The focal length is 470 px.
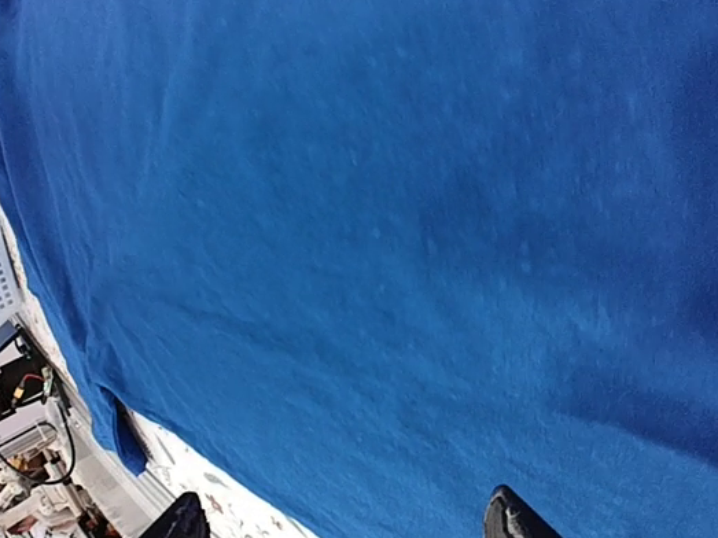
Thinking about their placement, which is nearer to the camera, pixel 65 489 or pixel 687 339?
pixel 687 339

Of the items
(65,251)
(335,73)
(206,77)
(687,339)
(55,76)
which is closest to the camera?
(687,339)

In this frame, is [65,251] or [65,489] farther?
[65,489]

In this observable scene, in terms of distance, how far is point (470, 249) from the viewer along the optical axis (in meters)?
0.109

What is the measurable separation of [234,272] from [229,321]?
0.025m

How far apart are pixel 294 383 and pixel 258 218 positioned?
6.3cm

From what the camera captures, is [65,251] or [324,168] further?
[65,251]

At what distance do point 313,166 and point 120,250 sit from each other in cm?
15.6

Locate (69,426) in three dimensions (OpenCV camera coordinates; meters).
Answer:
(-0.453, 0.247, 0.609)

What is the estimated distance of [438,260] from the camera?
0.116m

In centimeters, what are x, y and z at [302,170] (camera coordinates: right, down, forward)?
(-1.6, -2.8, 13.3)

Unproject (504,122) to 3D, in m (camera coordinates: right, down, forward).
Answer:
(0.031, -0.031, 0.093)

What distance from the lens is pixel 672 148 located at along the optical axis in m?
0.074

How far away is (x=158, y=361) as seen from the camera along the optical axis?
0.253m

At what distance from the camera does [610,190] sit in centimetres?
8.4

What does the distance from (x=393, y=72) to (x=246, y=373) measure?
0.138 m

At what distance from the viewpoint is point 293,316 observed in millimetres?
158

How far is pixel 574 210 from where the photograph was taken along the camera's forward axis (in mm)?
91

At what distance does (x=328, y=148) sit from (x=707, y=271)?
9.7 cm

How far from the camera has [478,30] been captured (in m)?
0.089

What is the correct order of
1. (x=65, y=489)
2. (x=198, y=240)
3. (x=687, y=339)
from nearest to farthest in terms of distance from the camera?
(x=687, y=339) < (x=198, y=240) < (x=65, y=489)

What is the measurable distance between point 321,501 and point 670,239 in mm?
178

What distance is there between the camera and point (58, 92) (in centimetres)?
22.9
